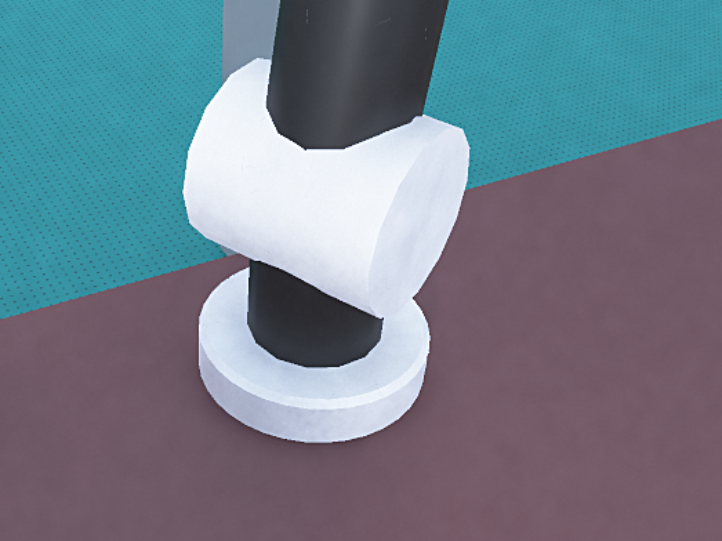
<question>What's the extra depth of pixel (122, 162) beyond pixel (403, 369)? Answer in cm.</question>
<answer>About 189.7 cm.</answer>
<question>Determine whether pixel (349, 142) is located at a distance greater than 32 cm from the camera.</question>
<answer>Yes</answer>
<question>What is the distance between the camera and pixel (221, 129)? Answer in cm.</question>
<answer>Its depth is about 54.8 cm.</answer>
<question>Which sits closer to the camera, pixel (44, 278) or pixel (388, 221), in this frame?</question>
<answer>It looks like pixel (388, 221) is nearer.</answer>
